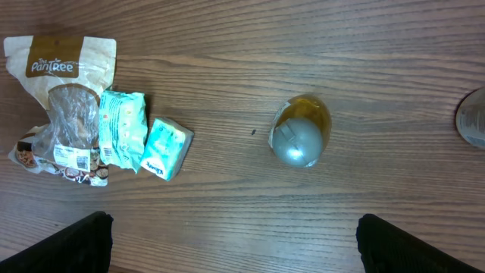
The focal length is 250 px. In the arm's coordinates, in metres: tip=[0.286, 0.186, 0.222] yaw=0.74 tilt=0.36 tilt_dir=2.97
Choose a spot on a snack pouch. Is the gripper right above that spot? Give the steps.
Snack pouch: at (123, 128)
Going straight down, the gripper lands at: (281, 136)
Error right in the picture ~ -0.216 m
Error up in the picture ~ 0.006 m
Picture right, in the arm's axes = (cos(yaw), sin(yaw)) = (cos(0.74), sin(0.74)) = (0.738, 0.674)
Picture up, in the arm's axes = (-sin(yaw), cos(yaw)) = (-0.674, 0.738)
Move = error right * picture right + error up * picture up = -0.216 * (0.738, 0.674) + 0.006 * (-0.674, 0.738) = (-0.163, -0.141) m
Goal = tip + move = (0.286, 0.186) + (-0.163, -0.141) = (0.123, 0.045) m
Length of the move = sqrt((-0.163)**2 + (-0.141)**2) = 0.216 m
Lined up (within 0.02 m)? 0.216 >= 0.02, so no
